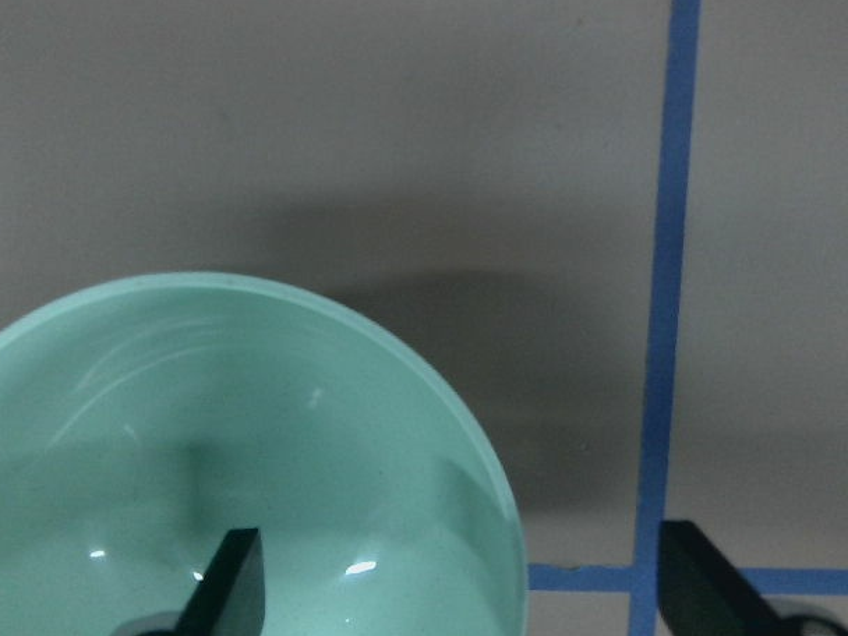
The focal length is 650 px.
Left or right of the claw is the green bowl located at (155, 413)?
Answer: Left
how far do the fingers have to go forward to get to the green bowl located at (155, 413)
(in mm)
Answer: 35 millimeters
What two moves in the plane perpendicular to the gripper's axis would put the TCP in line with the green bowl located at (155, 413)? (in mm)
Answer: Left: 87 millimeters, then up: 22 millimeters
